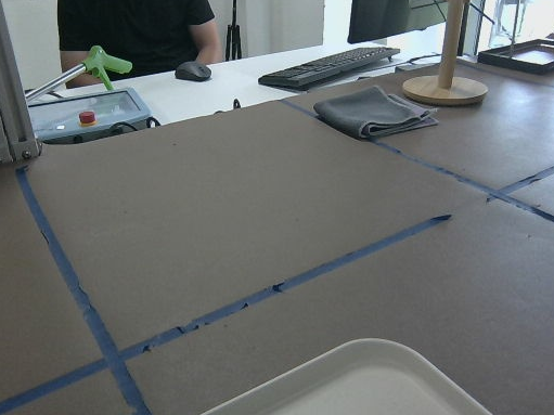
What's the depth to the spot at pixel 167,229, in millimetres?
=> In this image, the depth of the spot at pixel 167,229 is roughly 465 mm.
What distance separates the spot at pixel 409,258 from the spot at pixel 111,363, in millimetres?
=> The Euclidean distance from the spot at pixel 409,258 to the spot at pixel 111,363 measures 243 mm.
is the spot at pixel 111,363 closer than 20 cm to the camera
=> no
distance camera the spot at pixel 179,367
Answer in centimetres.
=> The depth of the spot at pixel 179,367 is 31.8 cm.
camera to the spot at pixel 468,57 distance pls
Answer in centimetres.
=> The distance from the camera to the spot at pixel 468,57 is 103.5 cm.
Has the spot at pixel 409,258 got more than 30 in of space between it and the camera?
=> no
